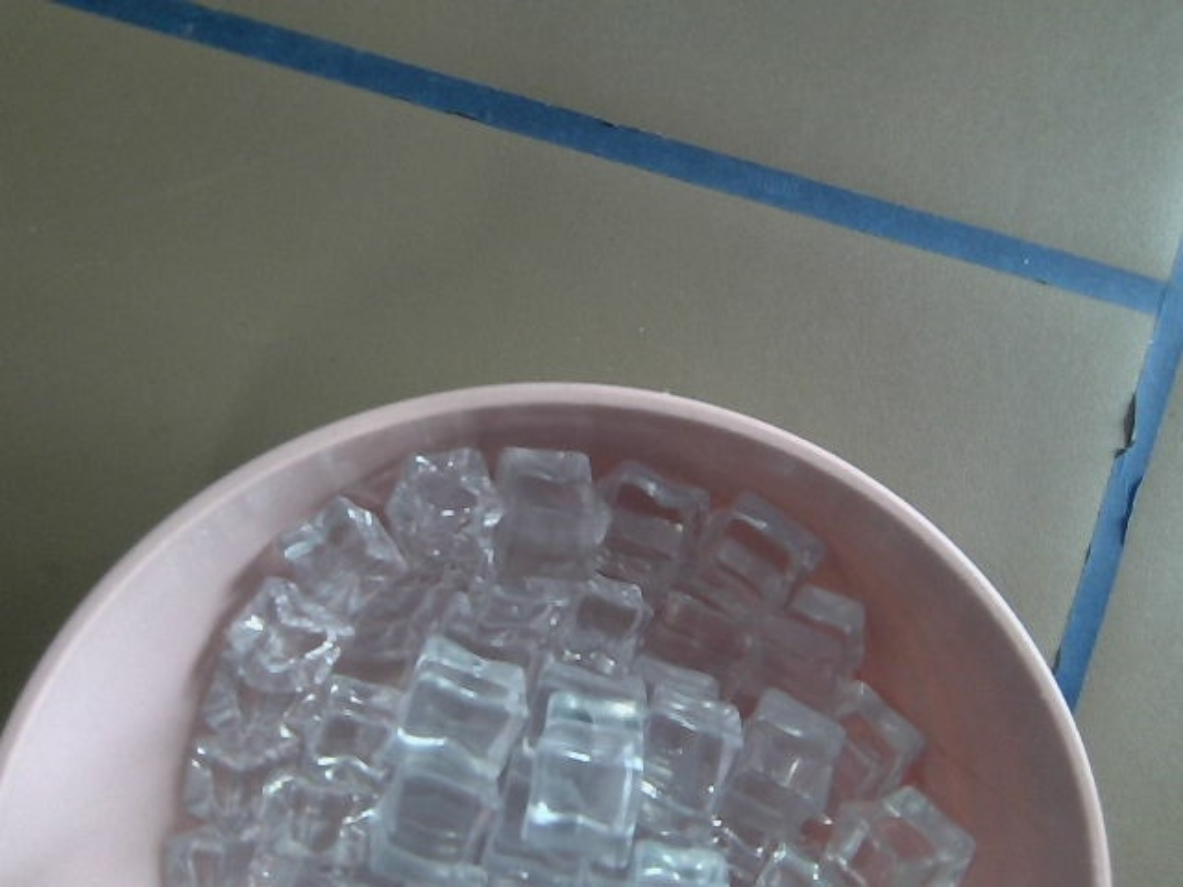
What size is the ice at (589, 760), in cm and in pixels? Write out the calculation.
True size: about 3.3 cm
Edges: (575, 852), (600, 699)
Apparent size = sqrt((600 - 575)^2 + (852 - 699)^2) = 155 px
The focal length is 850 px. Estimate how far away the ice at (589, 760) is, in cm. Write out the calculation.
Depth = focal length * true size / apparent size = 850 * 3.3 / 155 = 18.1 cm
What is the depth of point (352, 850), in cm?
19.2
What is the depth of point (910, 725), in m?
0.198
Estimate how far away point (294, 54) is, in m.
0.234
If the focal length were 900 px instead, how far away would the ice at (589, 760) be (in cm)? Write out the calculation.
Depth = focal length * true size / apparent size = 900 * 3.3 / 155 = 19.2 cm
